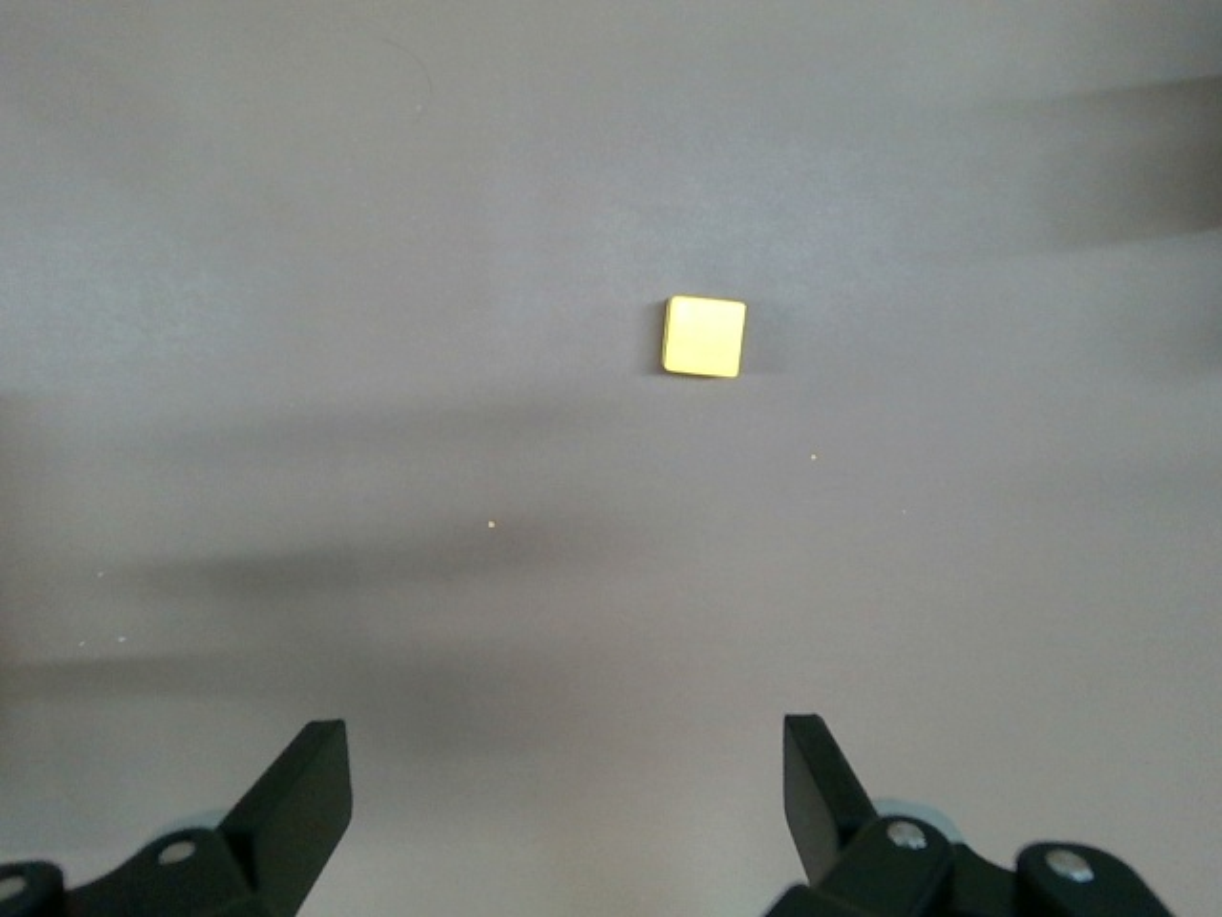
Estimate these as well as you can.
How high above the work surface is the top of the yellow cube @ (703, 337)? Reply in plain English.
Its top is 4.6 centimeters up.

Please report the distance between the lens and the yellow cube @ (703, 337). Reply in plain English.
Estimated at 48.9 centimeters.

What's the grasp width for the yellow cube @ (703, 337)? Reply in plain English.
About 5.0 centimeters across.

